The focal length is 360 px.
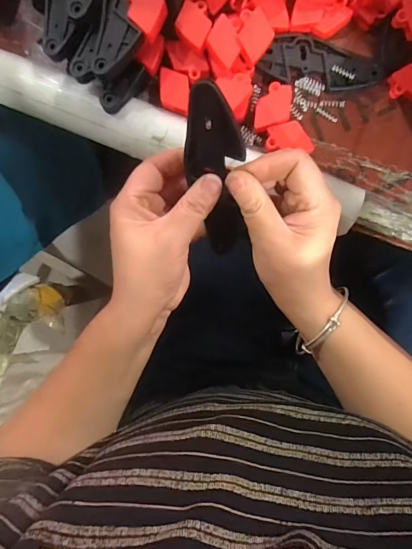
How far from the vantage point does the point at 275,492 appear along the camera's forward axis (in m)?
0.21

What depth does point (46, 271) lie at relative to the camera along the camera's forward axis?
3.371ft

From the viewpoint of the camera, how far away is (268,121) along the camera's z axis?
0.32 m

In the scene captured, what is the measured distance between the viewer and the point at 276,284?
0.27 meters

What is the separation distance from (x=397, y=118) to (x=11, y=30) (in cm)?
36.8

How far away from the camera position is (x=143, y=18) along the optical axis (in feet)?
0.96

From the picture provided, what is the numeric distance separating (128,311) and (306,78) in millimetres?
258

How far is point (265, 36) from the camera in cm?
31.1

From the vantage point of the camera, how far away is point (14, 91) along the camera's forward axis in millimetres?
336

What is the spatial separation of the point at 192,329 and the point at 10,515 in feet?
0.97

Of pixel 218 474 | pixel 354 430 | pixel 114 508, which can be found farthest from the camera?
pixel 354 430

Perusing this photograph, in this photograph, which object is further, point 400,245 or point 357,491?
point 400,245

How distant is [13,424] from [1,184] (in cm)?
25.4

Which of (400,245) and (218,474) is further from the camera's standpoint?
(400,245)

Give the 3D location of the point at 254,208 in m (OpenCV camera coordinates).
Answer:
(0.033, -0.045, 0.250)

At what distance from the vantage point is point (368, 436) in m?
0.23

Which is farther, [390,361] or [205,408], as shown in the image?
[390,361]

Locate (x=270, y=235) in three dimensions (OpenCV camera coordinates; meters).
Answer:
(0.044, -0.027, 0.253)

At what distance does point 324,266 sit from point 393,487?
0.14m

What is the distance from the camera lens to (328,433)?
9.36 inches

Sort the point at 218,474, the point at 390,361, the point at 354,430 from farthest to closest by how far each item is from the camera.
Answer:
1. the point at 390,361
2. the point at 354,430
3. the point at 218,474

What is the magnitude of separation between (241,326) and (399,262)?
20.9 centimetres

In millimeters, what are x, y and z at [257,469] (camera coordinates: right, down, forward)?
(31, 117, 220)
